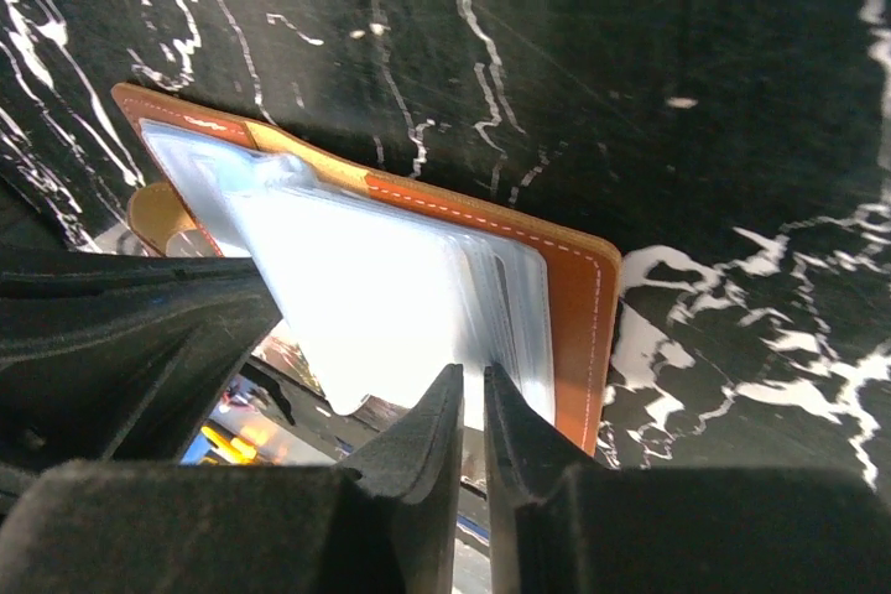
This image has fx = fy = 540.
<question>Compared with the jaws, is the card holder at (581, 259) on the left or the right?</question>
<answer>right</answer>
